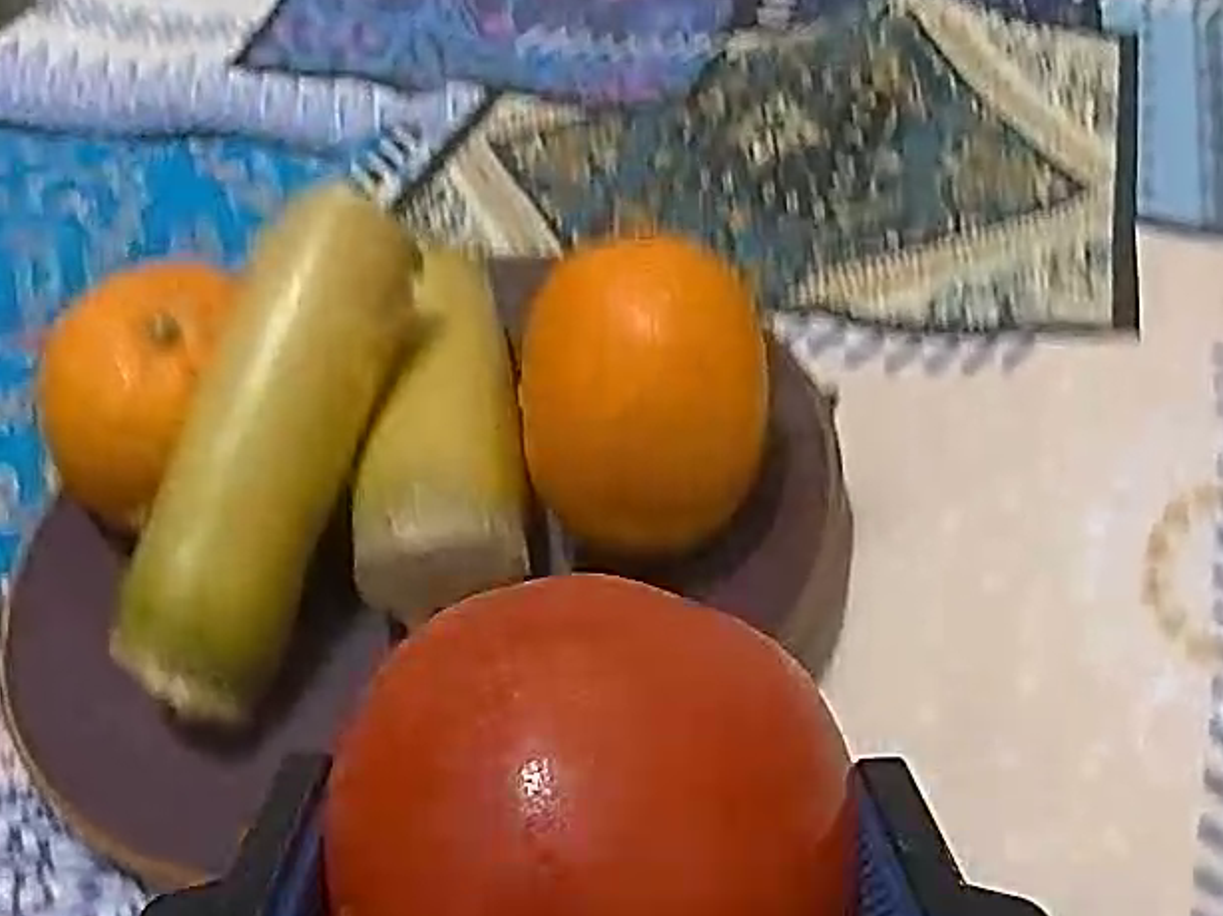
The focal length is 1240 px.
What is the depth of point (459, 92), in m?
0.450
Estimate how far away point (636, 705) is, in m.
0.100
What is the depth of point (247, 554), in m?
0.238
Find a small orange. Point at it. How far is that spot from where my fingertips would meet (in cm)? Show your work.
Where the fingertips would meet: pixel (593, 834), depth ~ 12.9 cm
Small orange: pixel (116, 373), depth ~ 26.6 cm
Forward = object depth - fingertip depth = 26.6 - 12.9 = 13.7 cm
Right of the fingertips ~ -10.7 cm
Down from the fingertips ~ -6.4 cm
Total distance = sqrt(forward**2 + right**2 + down**2) = sqrt(13.7**2 + (-10.7)**2 + (-6.4)**2) = 18.5 cm
